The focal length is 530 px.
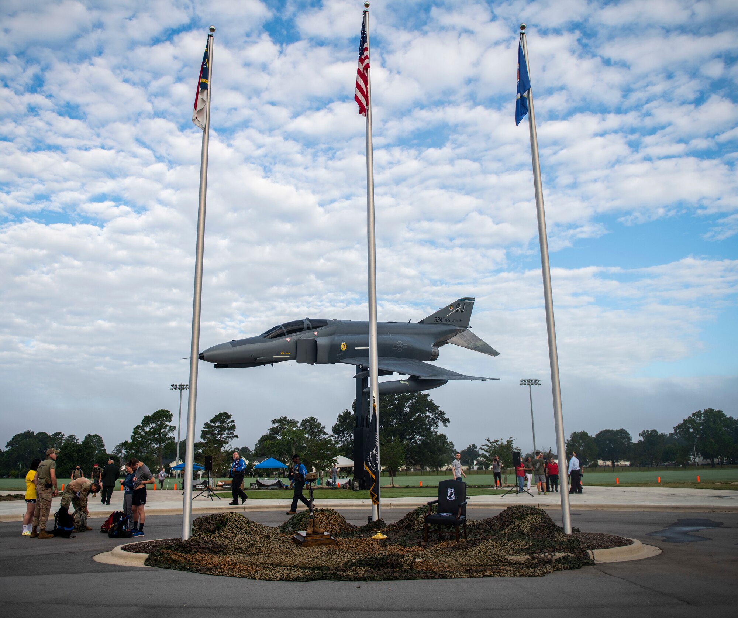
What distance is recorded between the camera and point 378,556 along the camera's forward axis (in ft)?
26.5

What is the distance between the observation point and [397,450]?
4397 centimetres

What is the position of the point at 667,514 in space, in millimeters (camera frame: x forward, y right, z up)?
(15344, 8560, -5892)

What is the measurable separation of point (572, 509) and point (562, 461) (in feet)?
26.8

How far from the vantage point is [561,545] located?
8570 mm

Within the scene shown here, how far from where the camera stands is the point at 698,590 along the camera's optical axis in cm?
623

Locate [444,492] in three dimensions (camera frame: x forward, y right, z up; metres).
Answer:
(10.52, 1.48, -3.60)

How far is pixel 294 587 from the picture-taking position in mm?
6836

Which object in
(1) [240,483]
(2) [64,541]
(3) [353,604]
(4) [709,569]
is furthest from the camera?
(1) [240,483]

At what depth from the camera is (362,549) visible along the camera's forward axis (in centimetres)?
919

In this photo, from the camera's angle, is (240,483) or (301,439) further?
(301,439)

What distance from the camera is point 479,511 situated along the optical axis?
1683 cm

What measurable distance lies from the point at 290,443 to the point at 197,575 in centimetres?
6575

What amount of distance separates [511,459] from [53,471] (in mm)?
34651

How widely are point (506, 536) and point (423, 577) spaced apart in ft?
8.95

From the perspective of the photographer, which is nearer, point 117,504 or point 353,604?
point 353,604

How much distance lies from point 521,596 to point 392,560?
222 cm

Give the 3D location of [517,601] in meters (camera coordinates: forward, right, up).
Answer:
(5.89, 1.63, -3.22)

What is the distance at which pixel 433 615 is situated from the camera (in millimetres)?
5359

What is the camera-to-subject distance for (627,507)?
16.7 m

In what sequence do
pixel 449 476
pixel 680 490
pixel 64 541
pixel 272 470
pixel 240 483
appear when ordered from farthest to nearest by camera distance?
pixel 272 470 > pixel 449 476 > pixel 680 490 > pixel 240 483 > pixel 64 541

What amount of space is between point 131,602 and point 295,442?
6728cm

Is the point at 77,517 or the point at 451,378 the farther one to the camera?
the point at 451,378
